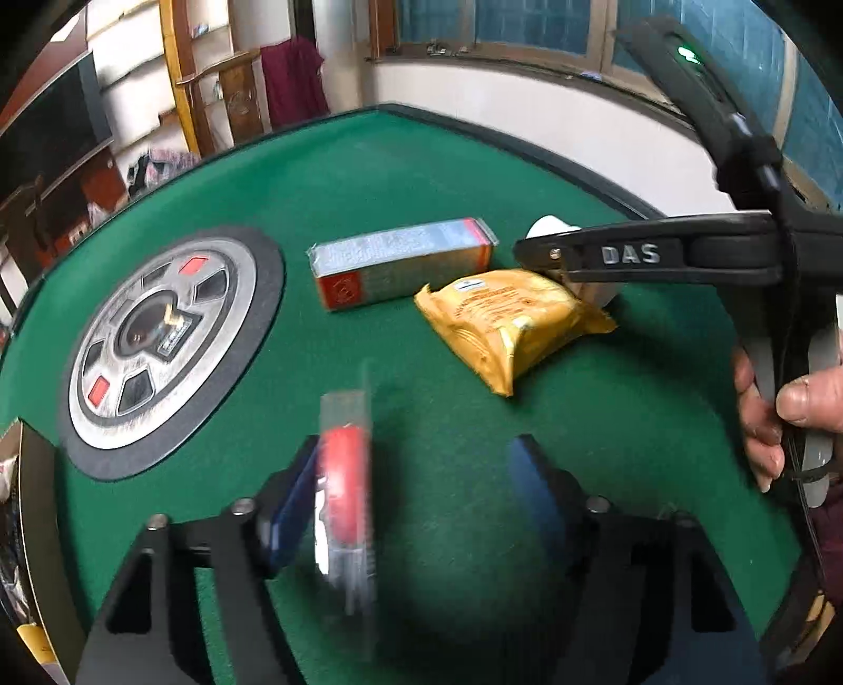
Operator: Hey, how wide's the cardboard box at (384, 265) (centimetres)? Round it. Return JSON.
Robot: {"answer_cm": 4}
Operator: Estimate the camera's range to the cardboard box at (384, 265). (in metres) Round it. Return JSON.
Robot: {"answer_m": 0.15}
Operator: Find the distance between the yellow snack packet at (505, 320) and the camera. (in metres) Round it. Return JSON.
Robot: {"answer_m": 0.12}
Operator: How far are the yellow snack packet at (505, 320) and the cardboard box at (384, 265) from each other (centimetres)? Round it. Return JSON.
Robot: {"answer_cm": 6}
